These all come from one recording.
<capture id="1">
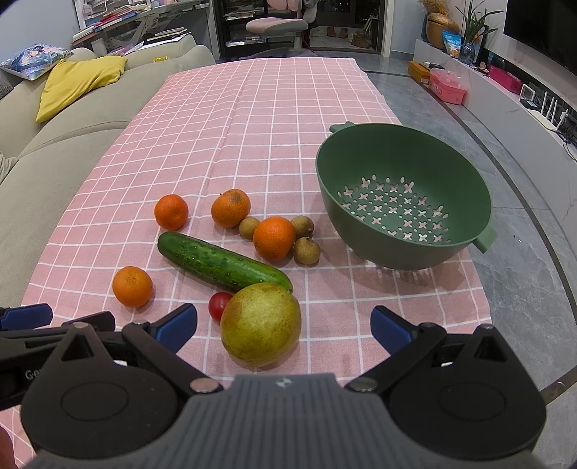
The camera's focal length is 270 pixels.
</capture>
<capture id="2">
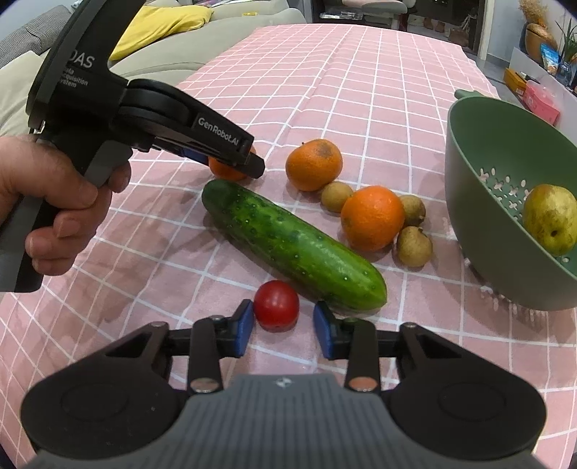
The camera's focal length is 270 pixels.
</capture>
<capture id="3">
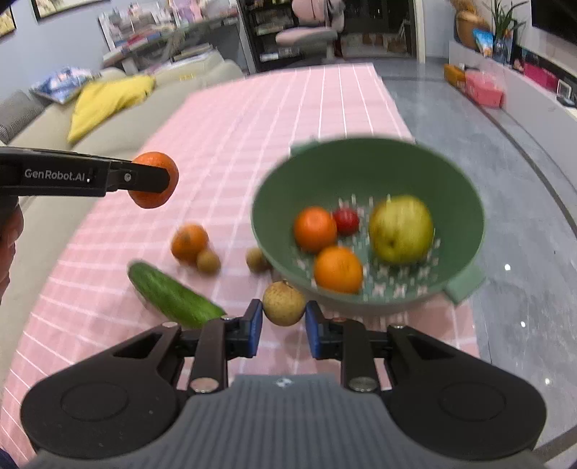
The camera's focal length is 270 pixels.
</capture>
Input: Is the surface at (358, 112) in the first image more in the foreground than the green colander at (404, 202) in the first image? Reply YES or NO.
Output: NO
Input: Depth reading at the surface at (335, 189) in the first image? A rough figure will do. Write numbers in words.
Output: Thirty-two centimetres
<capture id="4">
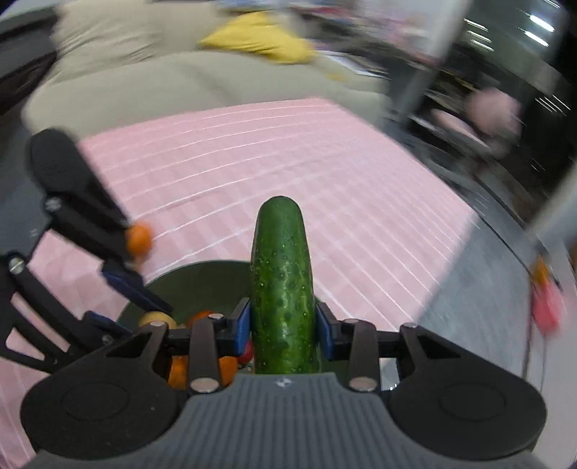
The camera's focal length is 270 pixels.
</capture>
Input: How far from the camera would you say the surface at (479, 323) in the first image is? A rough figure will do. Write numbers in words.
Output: Twenty-three centimetres
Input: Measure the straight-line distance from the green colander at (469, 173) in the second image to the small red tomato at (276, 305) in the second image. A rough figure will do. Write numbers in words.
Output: Thirteen centimetres
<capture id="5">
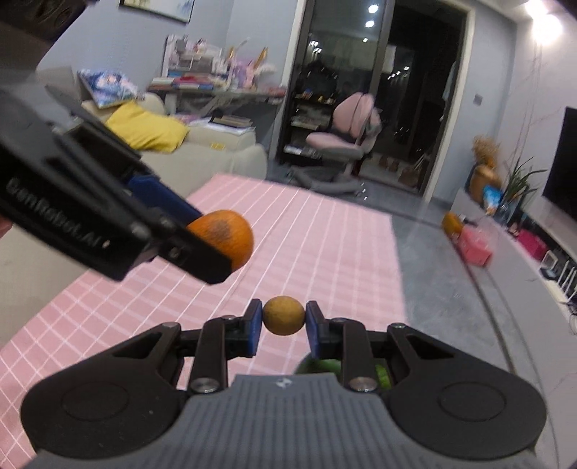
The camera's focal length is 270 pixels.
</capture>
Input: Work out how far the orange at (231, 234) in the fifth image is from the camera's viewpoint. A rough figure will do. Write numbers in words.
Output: Fourteen centimetres
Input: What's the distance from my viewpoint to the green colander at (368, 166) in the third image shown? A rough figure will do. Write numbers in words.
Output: Twenty-nine centimetres
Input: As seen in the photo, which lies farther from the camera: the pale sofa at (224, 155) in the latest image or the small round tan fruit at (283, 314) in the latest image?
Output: The pale sofa
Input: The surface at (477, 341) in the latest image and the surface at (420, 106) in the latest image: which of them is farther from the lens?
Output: The surface at (420, 106) in the latest image
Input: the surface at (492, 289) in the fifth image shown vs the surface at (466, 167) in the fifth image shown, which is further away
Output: The surface at (466, 167) in the fifth image shown
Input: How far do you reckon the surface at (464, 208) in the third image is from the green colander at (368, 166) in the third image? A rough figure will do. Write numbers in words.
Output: Twelve centimetres
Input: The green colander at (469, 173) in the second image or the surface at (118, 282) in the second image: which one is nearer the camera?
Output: The green colander at (469, 173) in the second image
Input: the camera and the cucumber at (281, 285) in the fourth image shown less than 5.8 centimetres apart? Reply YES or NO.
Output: NO
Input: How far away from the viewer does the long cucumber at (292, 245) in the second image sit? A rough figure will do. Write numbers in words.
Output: Sixteen centimetres
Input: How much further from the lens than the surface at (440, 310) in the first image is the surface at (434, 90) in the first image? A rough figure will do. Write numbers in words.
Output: One hundred thirty-one centimetres
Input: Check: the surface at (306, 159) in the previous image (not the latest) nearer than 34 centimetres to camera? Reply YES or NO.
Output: NO
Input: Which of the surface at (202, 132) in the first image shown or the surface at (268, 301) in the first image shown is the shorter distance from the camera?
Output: The surface at (268, 301) in the first image shown
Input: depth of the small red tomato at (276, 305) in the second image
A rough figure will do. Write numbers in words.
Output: Fifteen centimetres
